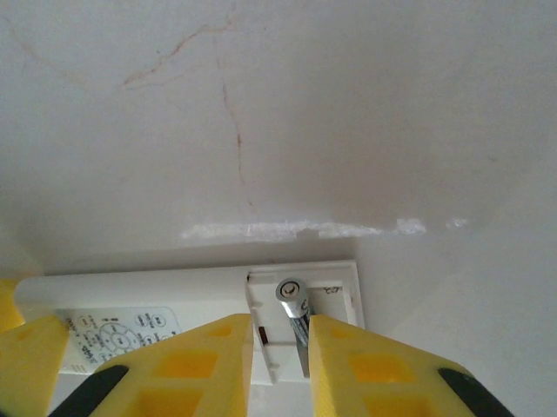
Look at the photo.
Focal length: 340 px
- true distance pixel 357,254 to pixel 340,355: 6 cm
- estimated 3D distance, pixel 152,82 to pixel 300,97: 5 cm
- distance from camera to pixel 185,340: 7 cm
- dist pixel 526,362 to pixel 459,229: 6 cm
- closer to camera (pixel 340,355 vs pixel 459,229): pixel 340,355
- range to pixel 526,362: 13 cm
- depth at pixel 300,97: 10 cm
